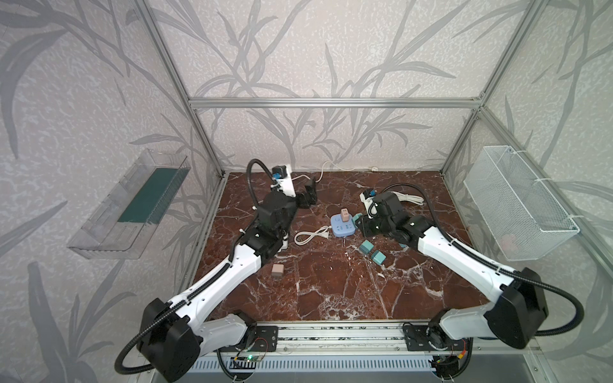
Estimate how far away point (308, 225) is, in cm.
104.4
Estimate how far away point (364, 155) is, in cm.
122.7
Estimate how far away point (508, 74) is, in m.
0.858
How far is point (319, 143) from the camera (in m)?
1.166
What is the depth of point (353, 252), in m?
0.956
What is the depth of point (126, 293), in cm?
69.4
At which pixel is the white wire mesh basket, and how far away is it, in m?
(519, 224), 0.790 m
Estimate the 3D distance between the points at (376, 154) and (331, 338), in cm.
85.3
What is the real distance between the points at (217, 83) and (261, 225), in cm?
67.4
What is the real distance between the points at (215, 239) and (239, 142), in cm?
47.1
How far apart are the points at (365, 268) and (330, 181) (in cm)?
47.6
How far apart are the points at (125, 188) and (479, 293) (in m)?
1.217
